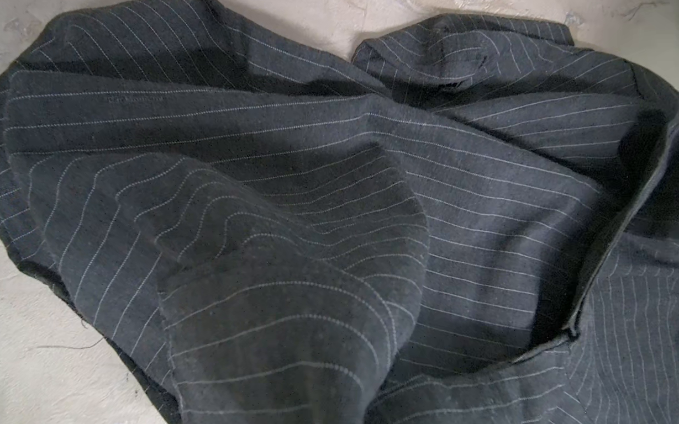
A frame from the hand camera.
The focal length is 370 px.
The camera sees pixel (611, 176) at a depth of 292 mm.
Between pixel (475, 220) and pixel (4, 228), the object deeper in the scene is pixel (475, 220).
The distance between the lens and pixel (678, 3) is 390 mm.
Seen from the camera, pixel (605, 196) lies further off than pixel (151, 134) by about 92 mm.
